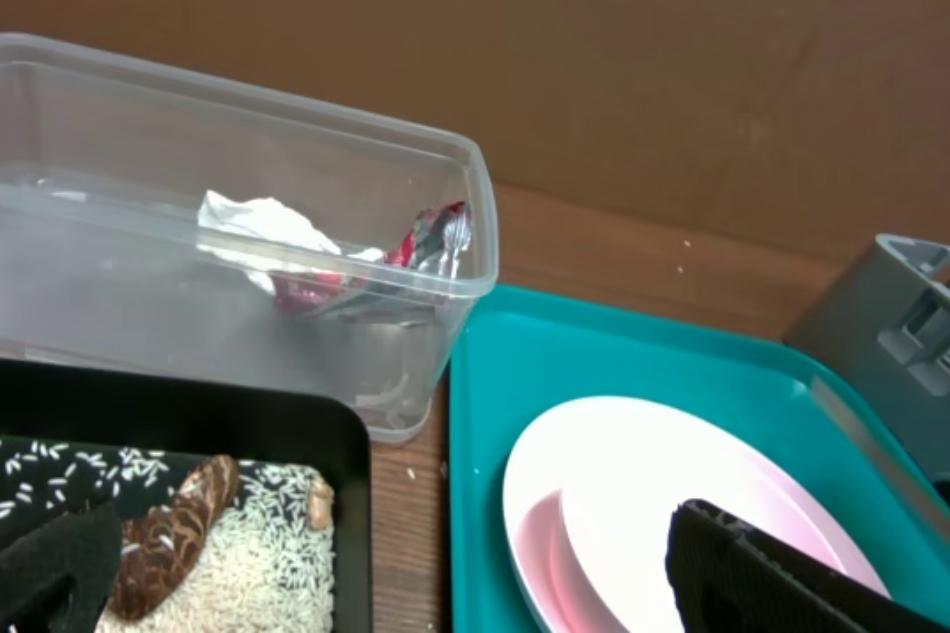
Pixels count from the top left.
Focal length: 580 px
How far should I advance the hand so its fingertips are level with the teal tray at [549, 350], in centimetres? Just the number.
27.4
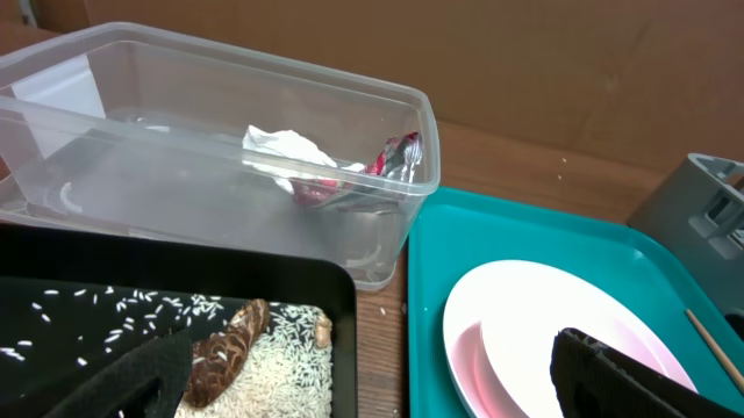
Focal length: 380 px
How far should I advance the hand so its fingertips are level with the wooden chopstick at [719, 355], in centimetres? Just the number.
16.4
